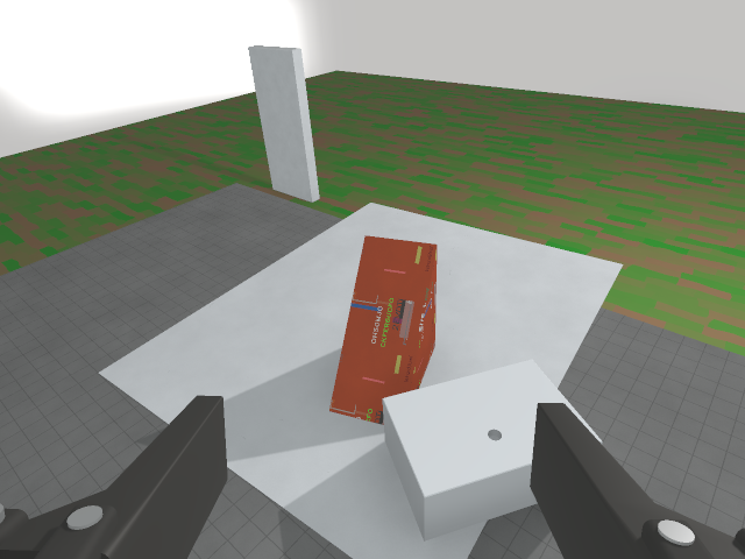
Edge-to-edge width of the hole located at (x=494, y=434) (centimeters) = 0.8 centimeters
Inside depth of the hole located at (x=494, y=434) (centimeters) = 0.6 centimeters
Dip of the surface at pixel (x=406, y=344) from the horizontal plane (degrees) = 47°
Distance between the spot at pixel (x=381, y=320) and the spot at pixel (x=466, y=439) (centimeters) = 11.7 centimeters
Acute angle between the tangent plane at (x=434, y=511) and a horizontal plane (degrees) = 90°
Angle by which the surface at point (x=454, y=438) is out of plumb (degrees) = 90°
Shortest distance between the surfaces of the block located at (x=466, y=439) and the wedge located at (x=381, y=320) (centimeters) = 0.5 centimeters
